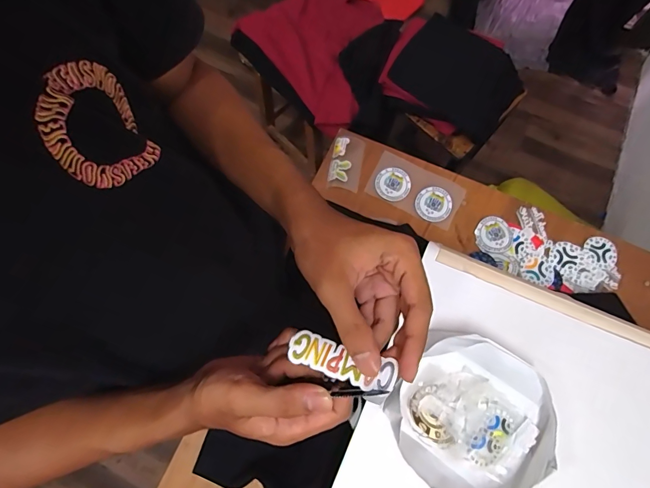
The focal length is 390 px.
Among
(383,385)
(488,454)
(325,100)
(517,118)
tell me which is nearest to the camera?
(383,385)

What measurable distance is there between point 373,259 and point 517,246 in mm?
542

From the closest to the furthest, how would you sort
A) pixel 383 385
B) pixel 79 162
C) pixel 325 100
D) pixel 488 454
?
pixel 79 162 → pixel 383 385 → pixel 488 454 → pixel 325 100

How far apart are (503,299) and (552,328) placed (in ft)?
0.223

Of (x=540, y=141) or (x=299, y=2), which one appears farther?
(x=540, y=141)

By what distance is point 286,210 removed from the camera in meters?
0.307

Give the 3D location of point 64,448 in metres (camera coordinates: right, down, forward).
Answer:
(-0.213, 0.166, 0.321)

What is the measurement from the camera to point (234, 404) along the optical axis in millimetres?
271

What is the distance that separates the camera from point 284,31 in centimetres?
110.8

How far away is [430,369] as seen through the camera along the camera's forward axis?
0.502 meters

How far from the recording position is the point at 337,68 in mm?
1073

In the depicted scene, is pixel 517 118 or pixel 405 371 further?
pixel 517 118

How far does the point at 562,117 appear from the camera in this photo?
1709 millimetres

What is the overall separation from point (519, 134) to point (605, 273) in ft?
3.793

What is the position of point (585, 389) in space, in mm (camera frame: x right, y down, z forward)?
(327, 181, 496)

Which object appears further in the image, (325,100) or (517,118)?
(517,118)

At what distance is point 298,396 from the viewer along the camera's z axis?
0.268 meters

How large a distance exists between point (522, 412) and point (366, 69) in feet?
2.912

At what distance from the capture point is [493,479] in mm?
464

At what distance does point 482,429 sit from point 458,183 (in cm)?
43.8

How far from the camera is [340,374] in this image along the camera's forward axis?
0.268m

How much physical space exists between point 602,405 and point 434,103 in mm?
778

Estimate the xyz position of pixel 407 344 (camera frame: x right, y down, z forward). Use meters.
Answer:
(0.053, 0.064, 0.253)
